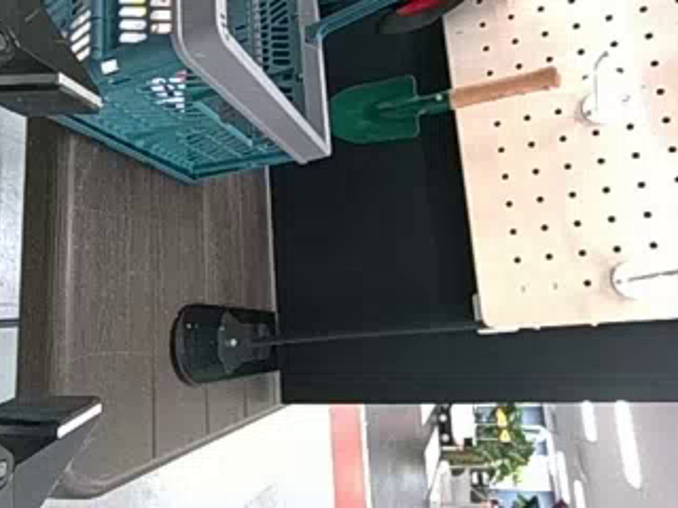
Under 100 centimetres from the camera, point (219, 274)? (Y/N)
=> Y.
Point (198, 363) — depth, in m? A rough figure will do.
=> 0.42 metres.
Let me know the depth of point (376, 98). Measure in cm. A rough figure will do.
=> 44 centimetres.
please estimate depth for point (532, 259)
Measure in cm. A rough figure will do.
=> 47 centimetres.
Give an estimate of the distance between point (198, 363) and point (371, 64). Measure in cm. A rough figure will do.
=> 42 centimetres.
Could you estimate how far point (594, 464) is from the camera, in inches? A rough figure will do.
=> 124 inches.
